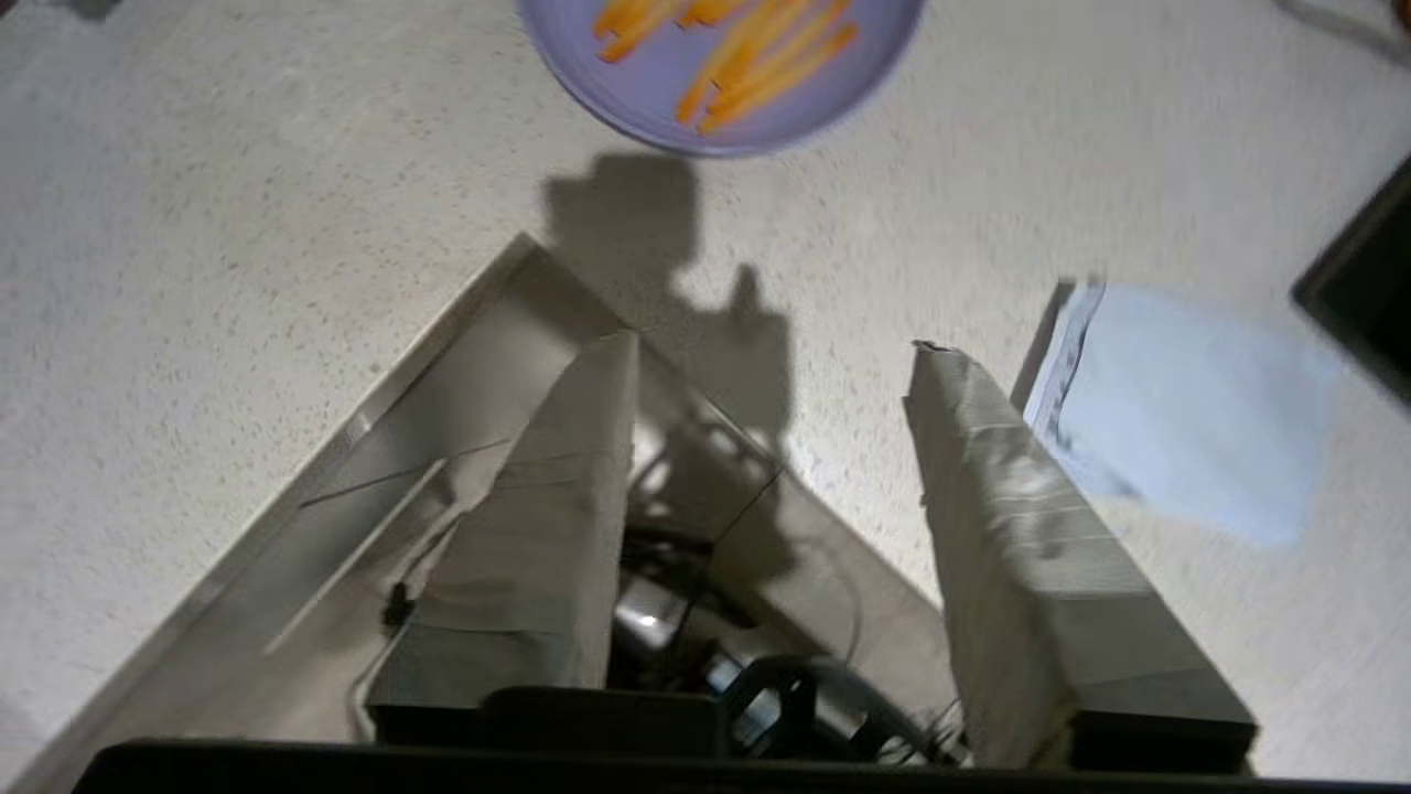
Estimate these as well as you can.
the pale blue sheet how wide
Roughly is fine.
~111 millimetres

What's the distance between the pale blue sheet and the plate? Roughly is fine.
~317 millimetres

